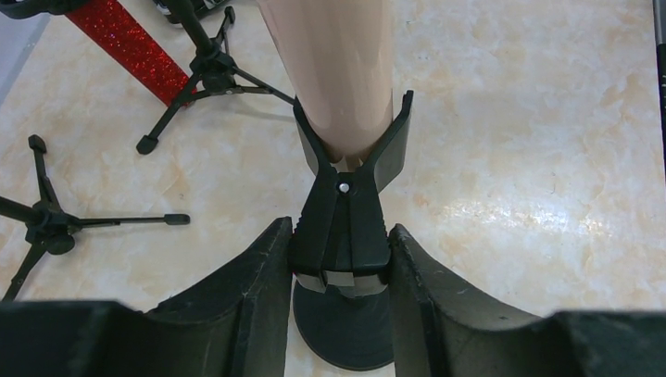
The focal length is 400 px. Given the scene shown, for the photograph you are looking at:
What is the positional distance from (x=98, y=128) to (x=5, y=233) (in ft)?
0.458

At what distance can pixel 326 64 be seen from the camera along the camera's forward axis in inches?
4.23

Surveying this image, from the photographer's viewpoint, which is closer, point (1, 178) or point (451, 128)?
point (451, 128)

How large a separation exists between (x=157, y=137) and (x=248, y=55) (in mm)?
135

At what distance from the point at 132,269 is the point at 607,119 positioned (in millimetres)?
470

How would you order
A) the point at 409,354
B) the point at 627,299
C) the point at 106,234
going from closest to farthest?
1. the point at 409,354
2. the point at 627,299
3. the point at 106,234

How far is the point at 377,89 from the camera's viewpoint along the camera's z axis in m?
0.123

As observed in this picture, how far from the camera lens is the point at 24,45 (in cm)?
50.9

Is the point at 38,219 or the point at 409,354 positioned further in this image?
the point at 38,219

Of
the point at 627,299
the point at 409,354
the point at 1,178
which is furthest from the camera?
the point at 1,178

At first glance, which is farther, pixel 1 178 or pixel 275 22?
pixel 1 178

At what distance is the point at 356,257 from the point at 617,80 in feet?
1.296

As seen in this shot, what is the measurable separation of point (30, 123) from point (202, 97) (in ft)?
0.717

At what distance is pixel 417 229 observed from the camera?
35.8cm

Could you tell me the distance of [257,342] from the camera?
7.9cm

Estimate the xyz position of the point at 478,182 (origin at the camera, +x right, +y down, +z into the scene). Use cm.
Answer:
(13.4, -0.6, 36.6)

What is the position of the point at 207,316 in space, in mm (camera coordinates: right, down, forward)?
(-21, 22, 68)

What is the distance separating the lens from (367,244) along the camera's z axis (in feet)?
0.428

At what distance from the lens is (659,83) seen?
378 mm

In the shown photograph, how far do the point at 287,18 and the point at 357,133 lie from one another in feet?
0.163

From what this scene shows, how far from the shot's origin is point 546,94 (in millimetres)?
388

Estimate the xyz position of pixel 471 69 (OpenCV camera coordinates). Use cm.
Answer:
(14.4, -12.4, 40.9)

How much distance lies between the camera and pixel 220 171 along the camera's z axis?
1.323 feet
